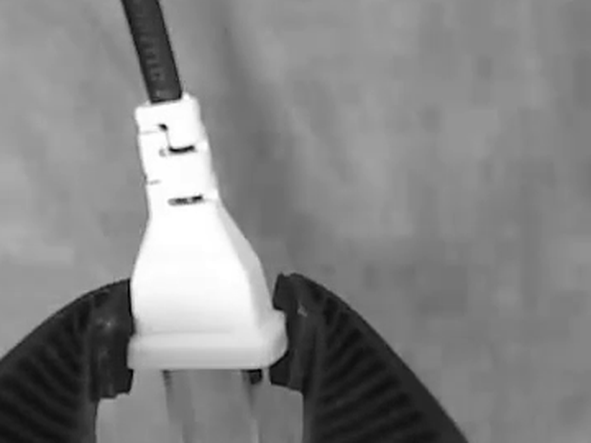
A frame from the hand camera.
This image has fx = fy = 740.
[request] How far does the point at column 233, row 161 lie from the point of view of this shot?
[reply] about 0.140 m
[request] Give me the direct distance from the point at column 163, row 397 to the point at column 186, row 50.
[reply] about 0.075 m
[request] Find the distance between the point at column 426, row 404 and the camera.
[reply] about 0.100 m
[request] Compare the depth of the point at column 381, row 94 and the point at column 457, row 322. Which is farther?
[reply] the point at column 457, row 322
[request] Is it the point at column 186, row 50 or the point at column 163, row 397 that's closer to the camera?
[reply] the point at column 186, row 50
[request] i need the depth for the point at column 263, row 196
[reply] about 0.144 m
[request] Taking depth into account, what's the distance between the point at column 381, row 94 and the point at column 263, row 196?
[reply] about 0.030 m
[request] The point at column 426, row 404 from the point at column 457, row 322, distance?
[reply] about 0.073 m
